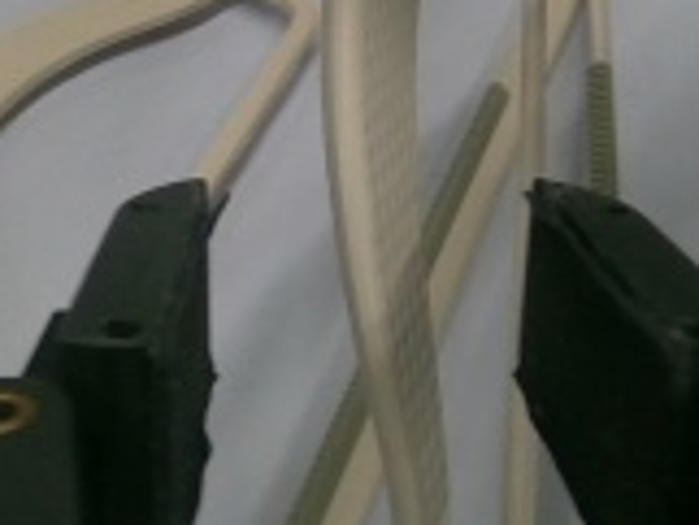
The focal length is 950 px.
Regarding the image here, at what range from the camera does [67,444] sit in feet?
0.22

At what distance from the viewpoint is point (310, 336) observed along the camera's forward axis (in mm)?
204

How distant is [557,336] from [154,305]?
41 mm

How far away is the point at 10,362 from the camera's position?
0.600 ft

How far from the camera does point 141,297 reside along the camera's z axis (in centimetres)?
8.0

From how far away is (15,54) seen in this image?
0.732 ft

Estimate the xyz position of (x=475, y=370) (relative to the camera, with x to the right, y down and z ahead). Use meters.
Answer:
(0.027, 0.023, 0.211)

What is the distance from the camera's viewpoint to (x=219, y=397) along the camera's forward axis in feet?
0.63

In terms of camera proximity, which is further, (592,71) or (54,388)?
(592,71)

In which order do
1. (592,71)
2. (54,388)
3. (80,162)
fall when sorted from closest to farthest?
(54,388)
(80,162)
(592,71)

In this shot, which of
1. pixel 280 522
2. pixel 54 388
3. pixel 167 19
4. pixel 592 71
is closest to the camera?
pixel 54 388

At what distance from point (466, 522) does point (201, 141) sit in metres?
0.10

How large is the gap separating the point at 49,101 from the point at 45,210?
0.03 metres

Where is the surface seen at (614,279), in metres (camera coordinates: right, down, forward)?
(0.024, 0.001, 0.088)

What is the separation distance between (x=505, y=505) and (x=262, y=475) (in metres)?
0.05

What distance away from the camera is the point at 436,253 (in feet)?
0.74

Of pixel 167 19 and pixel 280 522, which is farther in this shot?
pixel 167 19

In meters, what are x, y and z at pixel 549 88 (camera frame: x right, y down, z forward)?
(0.055, -0.049, 0.266)

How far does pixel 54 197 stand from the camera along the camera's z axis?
8.11 inches

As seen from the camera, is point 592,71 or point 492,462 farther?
point 592,71

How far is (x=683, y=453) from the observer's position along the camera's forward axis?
0.08 meters

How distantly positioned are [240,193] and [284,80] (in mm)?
40

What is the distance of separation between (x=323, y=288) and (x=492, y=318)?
4.0 cm
